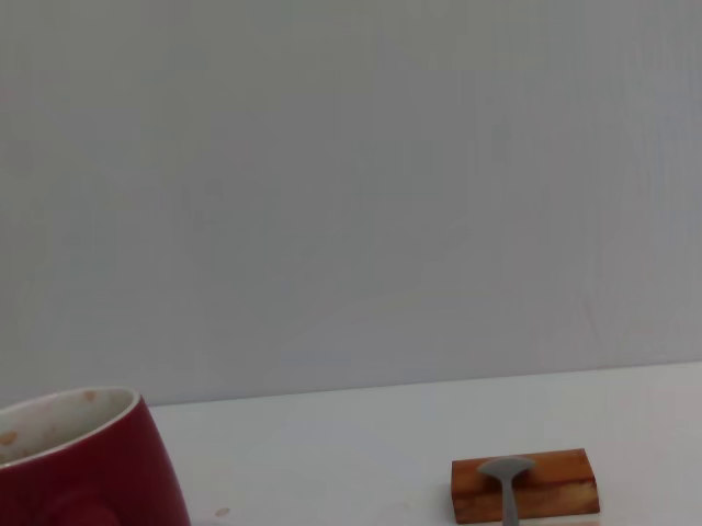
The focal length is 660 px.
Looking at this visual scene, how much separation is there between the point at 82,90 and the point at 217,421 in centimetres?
25.1

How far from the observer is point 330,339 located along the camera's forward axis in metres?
0.485

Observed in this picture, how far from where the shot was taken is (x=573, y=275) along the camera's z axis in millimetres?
450

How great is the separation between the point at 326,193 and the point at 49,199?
0.209 meters

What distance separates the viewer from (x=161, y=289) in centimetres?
49.9

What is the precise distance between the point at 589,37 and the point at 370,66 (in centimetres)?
13.7

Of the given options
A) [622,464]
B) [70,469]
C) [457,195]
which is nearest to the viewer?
[70,469]

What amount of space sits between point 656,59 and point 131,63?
342 millimetres

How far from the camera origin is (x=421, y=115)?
43.8 centimetres

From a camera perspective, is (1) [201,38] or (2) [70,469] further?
(1) [201,38]

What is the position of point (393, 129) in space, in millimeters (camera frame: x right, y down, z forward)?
(23, -90, 443)

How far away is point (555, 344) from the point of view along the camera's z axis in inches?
18.17

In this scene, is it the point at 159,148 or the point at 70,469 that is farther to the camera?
the point at 159,148

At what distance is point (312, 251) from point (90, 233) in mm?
169

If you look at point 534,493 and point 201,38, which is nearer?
point 534,493

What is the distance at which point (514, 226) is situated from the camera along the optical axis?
1.470ft

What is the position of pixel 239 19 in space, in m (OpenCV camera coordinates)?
(-0.078, -0.162, 0.440)

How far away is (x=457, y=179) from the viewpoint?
44.5 centimetres

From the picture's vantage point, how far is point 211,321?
499 mm

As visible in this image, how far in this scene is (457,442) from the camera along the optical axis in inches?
14.87

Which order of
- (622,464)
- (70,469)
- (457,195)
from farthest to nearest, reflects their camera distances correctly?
(457,195) > (622,464) > (70,469)

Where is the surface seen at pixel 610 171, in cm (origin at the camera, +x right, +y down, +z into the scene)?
(16.3, -6.0, 43.2)

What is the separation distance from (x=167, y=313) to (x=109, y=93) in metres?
0.163
